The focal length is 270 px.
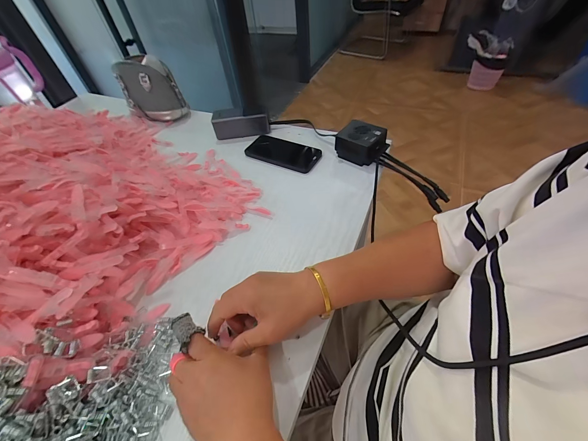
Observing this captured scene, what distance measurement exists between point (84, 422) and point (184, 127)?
62.5 cm

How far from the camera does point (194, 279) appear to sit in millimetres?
399

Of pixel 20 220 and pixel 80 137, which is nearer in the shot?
pixel 20 220

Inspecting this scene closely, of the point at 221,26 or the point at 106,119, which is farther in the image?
the point at 221,26

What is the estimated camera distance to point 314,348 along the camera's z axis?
319mm

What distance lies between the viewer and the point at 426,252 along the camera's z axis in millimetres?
325

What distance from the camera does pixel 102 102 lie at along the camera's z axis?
0.89 m

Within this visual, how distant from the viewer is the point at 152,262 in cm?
40.8

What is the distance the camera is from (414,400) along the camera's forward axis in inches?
9.34

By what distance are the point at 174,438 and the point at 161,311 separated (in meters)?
0.15

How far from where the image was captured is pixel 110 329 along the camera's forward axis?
34.7cm

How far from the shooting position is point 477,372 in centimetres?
19.8

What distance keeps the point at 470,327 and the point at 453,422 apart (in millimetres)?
70

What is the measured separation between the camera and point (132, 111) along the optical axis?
29.66 inches

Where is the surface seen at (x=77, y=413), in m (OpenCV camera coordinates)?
(-0.215, 0.192, 0.269)

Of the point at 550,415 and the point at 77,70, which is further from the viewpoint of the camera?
the point at 77,70

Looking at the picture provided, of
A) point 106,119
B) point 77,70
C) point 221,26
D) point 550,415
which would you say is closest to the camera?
point 550,415

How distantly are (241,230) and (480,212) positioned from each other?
327mm

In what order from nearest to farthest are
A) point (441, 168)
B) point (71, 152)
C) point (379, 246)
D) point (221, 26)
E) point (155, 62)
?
point (379, 246), point (71, 152), point (155, 62), point (221, 26), point (441, 168)

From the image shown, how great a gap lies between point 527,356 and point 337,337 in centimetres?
34.2

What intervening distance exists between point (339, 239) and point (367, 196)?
0.11 meters

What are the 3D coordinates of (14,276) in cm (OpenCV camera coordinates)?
(-30.2, 6.1, 29.2)

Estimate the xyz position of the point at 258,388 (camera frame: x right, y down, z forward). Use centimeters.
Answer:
(-3.4, 16.1, 25.9)
